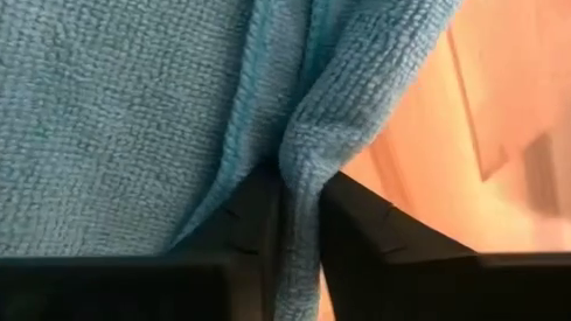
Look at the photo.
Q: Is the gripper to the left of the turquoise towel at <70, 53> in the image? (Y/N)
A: N
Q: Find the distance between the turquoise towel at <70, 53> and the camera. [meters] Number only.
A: 0.087
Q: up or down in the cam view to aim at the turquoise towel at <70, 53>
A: up
